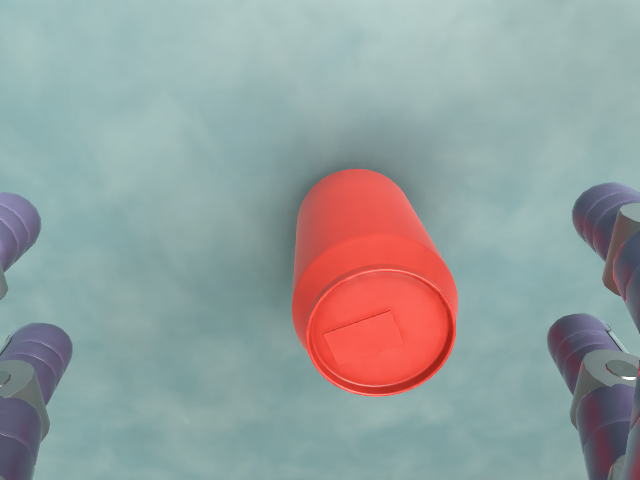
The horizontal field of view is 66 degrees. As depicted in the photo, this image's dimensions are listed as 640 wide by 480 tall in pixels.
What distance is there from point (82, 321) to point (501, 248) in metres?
0.247

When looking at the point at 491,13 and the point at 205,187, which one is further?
the point at 205,187

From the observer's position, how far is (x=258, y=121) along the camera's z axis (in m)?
0.247

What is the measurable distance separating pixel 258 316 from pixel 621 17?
241 millimetres

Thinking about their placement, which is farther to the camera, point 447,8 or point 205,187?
point 205,187

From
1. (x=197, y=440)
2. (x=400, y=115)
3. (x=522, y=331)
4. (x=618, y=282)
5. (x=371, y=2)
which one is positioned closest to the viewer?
(x=618, y=282)

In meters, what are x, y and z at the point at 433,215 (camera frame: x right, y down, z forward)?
(0.062, -0.013, 0.268)

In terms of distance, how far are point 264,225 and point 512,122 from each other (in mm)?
140

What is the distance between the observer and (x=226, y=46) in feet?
0.763

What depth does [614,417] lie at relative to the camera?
0.117 m

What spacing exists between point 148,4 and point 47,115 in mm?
75

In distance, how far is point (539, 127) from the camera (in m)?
0.251

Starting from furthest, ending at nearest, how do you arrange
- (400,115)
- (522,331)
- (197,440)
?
(197,440) → (522,331) → (400,115)

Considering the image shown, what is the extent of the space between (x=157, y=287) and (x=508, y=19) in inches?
9.05

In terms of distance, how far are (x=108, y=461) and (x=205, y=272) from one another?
162 mm

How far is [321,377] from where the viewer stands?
1.013ft

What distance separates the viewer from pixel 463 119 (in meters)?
0.248

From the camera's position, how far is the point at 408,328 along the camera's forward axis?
164mm

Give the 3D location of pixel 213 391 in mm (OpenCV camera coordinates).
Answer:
(-68, 96, 311)

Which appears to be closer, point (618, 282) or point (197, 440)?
point (618, 282)

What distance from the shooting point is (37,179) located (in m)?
0.256

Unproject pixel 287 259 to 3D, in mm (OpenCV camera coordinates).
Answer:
(-18, 11, 276)

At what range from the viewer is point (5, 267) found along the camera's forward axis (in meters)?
0.126
